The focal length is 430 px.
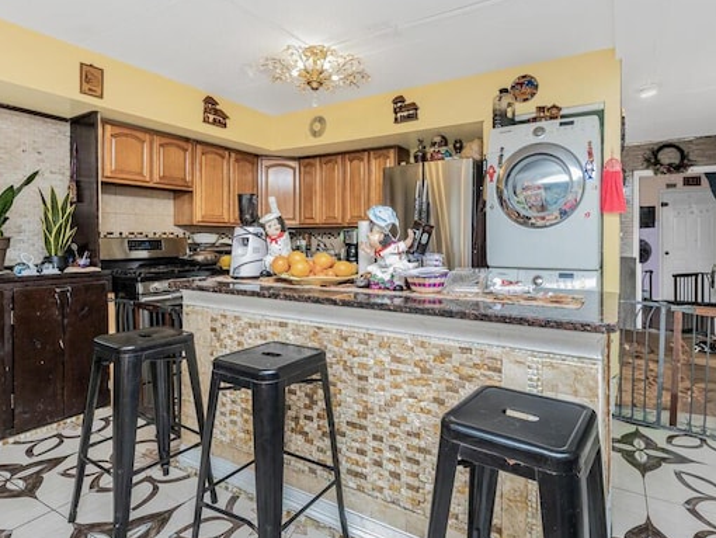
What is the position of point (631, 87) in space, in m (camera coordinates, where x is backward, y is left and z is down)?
(-3.17, -2.19, -1.45)

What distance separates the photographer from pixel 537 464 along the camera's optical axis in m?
0.85

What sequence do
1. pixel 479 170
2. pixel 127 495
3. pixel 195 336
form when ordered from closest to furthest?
pixel 127 495 < pixel 195 336 < pixel 479 170

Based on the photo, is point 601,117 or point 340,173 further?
point 340,173

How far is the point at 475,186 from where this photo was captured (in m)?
3.22

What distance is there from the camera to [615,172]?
2.61 m

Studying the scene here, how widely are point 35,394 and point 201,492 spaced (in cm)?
201

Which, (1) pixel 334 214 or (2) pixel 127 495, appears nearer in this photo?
(2) pixel 127 495

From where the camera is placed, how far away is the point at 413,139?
12.6 feet

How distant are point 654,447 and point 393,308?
2.01 metres

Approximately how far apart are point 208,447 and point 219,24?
2.34 metres

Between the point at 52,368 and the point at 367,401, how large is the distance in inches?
91.4

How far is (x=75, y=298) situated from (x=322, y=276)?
1.96 m

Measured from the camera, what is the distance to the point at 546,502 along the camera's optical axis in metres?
0.85

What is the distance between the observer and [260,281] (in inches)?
85.0

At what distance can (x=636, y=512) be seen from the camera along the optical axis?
1813 millimetres

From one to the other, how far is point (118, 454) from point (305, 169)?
350 centimetres

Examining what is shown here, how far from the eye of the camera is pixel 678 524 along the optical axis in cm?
172

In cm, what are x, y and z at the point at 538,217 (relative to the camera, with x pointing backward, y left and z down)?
(-284, -125, -36)

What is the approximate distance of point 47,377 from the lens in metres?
2.90

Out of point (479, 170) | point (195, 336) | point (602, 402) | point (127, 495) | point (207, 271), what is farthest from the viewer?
point (207, 271)

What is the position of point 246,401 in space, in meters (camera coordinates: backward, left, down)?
(-2.06, 0.50, 0.60)

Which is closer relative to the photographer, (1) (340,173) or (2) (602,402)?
(2) (602,402)
